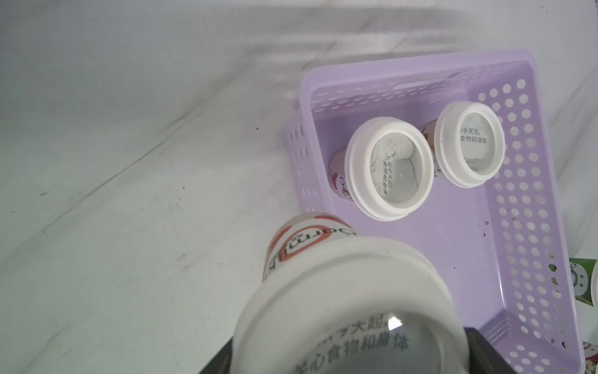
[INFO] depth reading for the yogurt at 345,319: 3 in
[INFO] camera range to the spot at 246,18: 9 in
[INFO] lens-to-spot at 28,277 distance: 8 in
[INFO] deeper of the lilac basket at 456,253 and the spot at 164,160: The lilac basket at 456,253
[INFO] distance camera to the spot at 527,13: 14 in
